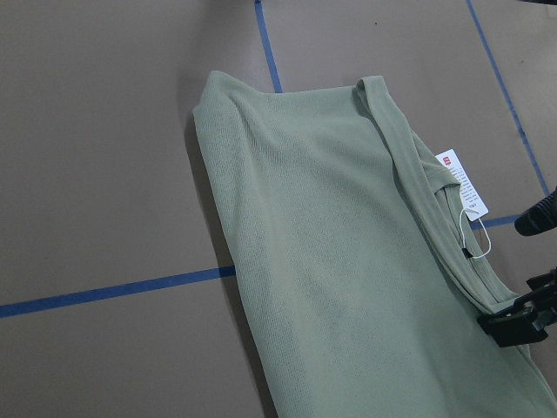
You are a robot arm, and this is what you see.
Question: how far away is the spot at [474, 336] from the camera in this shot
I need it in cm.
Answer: Around 47.4 cm

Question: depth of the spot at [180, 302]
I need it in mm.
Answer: Around 382 mm

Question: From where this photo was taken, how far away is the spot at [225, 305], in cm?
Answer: Around 39.6 cm

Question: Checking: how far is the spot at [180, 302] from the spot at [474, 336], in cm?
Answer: Around 34.1 cm

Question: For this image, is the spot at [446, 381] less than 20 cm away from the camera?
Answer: No

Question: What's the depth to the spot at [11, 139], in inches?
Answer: Around 14.9 in

